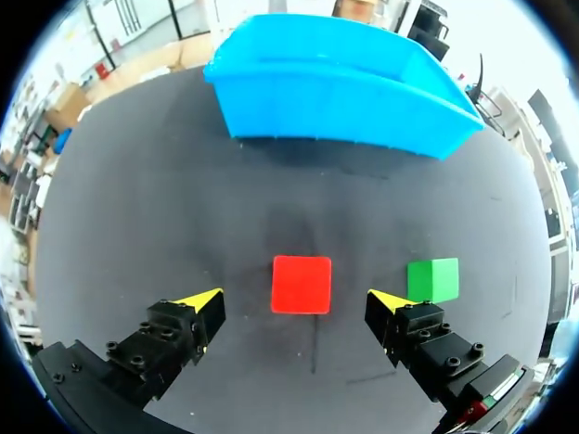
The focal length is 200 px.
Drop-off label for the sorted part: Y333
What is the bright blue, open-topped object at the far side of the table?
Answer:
A plastic bin
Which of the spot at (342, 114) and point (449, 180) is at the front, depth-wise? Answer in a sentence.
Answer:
The spot at (342, 114) is closer.
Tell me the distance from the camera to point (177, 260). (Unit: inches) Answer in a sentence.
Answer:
It's about 5 inches away.
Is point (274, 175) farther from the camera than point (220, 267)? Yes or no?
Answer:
yes
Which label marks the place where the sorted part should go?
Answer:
The sorted part should go to the place labelled Y333.
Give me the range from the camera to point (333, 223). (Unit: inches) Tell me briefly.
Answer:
About 5 inches.
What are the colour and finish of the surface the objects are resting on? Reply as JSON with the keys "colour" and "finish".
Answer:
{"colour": "dark grey", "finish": "matte"}
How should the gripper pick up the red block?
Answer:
Centre the open fingers on either side of it and close them gently on opposite faces.
